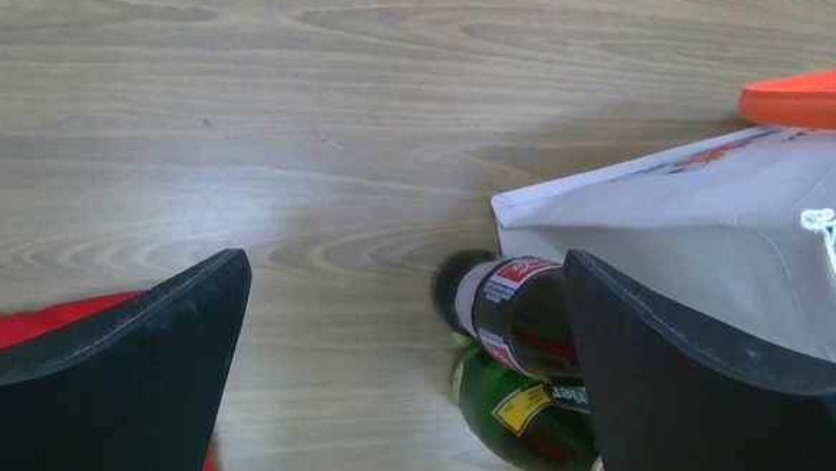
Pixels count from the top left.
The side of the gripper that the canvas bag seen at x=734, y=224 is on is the right.
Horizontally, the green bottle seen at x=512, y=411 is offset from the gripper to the right.
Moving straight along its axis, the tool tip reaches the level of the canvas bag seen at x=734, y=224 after 4.2cm.
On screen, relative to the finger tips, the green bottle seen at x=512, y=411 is lower.
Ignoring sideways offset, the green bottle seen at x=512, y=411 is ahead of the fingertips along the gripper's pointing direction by 2.2cm.
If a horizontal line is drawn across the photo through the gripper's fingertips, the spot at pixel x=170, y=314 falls below it.
